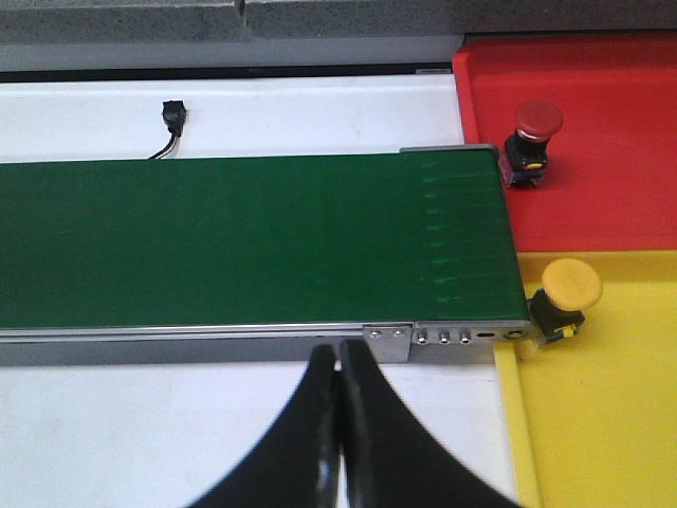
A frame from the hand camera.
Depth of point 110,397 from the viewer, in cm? 39.9
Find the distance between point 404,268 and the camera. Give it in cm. 36.7
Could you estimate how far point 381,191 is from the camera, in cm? 40.2
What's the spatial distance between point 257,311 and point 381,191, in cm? 13.3
